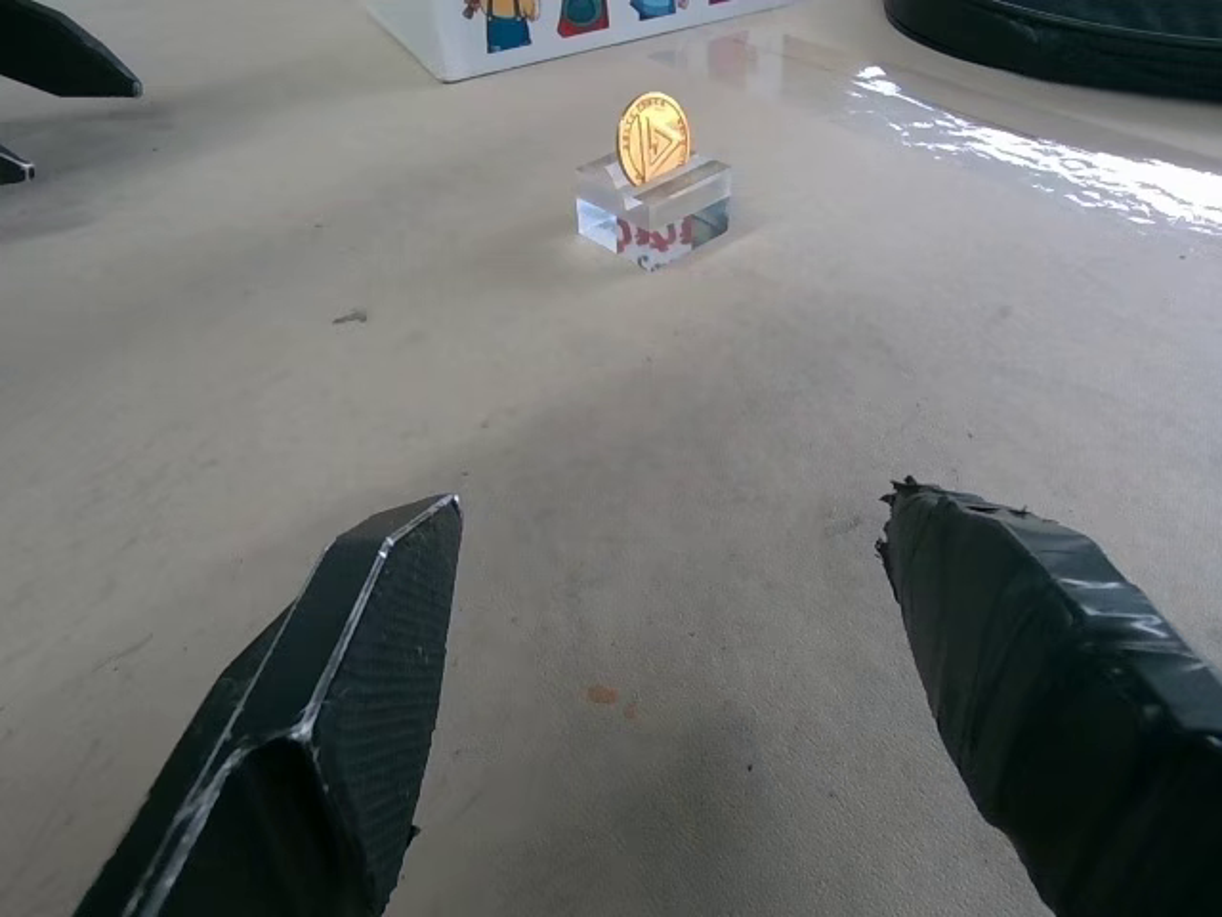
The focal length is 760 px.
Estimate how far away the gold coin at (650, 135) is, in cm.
20.0
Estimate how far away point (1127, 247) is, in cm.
20.4
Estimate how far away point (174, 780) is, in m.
0.057
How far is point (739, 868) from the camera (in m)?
0.097
